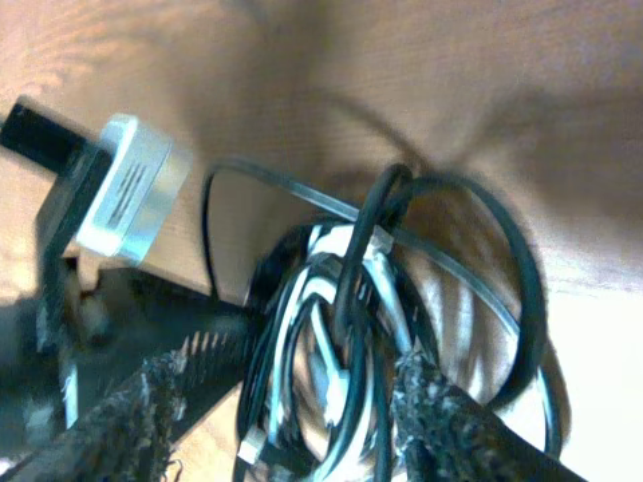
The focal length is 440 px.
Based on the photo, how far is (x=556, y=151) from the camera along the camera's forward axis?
0.458ft

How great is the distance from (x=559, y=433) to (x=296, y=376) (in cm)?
10.9

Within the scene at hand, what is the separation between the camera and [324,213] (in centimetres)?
19.6

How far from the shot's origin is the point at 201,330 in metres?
0.160

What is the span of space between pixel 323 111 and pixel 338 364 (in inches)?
4.31

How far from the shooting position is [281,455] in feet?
0.629

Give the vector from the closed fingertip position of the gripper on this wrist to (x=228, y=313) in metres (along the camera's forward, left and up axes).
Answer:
(0.092, 0.030, 0.003)

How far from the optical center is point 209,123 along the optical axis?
24.5cm

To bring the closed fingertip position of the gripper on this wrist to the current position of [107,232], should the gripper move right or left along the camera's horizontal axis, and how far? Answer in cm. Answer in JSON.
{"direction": "left", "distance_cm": 5.5}

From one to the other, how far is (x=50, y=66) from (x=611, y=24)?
1.495 feet

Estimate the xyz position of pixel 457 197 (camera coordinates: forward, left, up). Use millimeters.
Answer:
(159, -47, 15)

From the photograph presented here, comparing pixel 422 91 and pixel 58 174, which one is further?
pixel 422 91

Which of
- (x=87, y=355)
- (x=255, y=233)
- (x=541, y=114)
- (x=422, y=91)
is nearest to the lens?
(x=87, y=355)

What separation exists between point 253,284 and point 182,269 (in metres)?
0.079

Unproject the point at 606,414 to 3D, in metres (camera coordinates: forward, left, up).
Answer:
(0.136, -0.082, -0.051)

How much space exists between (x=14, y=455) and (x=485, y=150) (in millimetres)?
183

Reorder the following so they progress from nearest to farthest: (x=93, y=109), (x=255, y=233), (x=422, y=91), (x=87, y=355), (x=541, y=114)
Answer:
1. (x=87, y=355)
2. (x=541, y=114)
3. (x=422, y=91)
4. (x=255, y=233)
5. (x=93, y=109)

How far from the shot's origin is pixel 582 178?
0.446ft

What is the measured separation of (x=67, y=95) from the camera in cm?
37.8

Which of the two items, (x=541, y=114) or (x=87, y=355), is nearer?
(x=87, y=355)

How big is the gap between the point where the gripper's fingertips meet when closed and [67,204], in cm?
8.6

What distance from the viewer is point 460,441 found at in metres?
0.066

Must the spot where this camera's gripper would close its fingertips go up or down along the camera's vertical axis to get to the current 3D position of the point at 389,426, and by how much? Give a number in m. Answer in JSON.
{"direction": "down", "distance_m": 0.030}

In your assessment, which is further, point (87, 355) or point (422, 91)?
point (422, 91)

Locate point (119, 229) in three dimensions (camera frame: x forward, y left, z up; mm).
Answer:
(128, 62, 4)

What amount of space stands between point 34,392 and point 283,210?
12.8 cm

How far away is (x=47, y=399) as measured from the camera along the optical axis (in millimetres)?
130
